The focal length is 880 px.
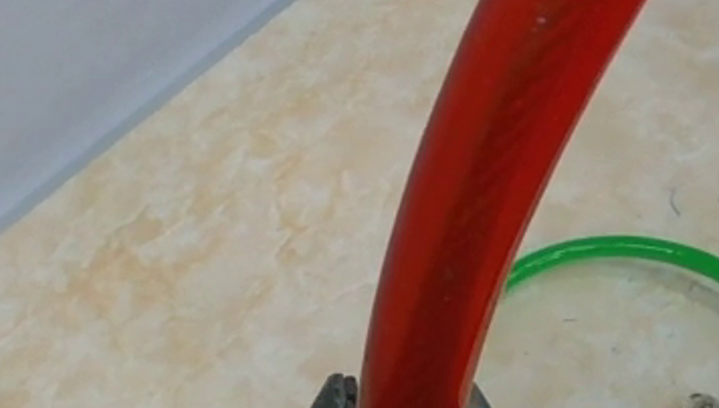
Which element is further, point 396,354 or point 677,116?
point 677,116

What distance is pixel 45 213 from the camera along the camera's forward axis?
612 mm

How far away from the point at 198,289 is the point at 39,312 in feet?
0.344

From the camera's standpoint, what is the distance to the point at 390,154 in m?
0.586

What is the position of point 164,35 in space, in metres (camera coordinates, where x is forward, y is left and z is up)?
(0.675, 0.145, 0.124)

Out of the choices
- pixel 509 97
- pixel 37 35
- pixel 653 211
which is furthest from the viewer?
pixel 37 35

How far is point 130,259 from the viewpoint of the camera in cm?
57.2

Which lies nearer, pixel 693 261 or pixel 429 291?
pixel 429 291

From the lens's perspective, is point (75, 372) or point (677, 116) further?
point (677, 116)

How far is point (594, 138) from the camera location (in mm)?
562

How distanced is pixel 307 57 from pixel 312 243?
0.561 ft

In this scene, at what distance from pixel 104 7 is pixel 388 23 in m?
0.202

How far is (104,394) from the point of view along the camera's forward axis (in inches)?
20.13

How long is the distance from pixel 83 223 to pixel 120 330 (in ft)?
0.317

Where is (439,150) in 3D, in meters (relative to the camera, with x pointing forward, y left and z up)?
(0.087, -0.008, 0.005)

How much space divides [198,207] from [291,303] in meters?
0.108

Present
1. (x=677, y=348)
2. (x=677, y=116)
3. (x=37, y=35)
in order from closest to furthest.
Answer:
(x=677, y=348)
(x=677, y=116)
(x=37, y=35)

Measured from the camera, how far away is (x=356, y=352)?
0.497 m

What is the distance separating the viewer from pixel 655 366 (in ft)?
1.497

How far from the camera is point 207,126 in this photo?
635 mm

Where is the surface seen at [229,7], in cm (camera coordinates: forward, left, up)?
(70.0, 10.0, 15.1)

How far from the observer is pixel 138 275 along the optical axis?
56.3 centimetres

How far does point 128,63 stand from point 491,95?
0.614 m
